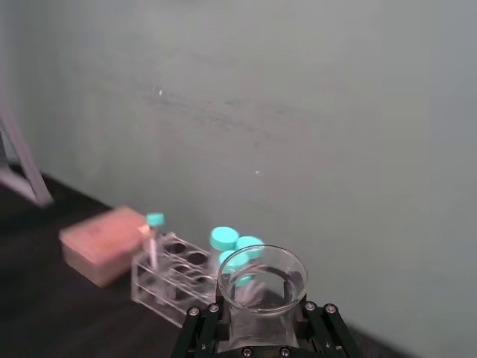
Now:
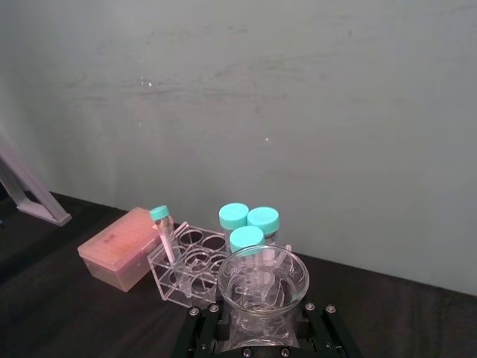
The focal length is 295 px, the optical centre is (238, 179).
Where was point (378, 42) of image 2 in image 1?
[374, 136]
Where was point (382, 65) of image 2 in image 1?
[370, 155]
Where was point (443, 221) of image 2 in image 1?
[374, 302]
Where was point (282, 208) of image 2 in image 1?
hidden
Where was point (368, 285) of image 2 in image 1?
hidden
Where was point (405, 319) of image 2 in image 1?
out of view
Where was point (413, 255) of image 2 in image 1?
hidden
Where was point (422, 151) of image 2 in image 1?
[378, 237]
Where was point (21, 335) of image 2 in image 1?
out of view
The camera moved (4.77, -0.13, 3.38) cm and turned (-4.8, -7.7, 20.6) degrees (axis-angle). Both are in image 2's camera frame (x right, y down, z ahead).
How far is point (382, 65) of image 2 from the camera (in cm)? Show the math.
Match in image 1: (370, 155)
Lens distortion: small
Corrected for the turn = (370, 155) rotated by (4.8, 7.7, -20.6) degrees = (399, 71)
Parallax in x = 399 - 382 = 17 px
Pixels from centre = 399 - 238 = 161 px
Depth = (focal length * move right - pixels from centre * move ahead) / parallax = (295 * 4.77 - 161 * 3.38) / 17 = (1407.15 - 544.18) / 17 = 862.97 / 17 = 50.8 cm
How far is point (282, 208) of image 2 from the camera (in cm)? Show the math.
Match in image 1: hidden, so can't triangulate
Estimated depth ≈ 78.1 cm
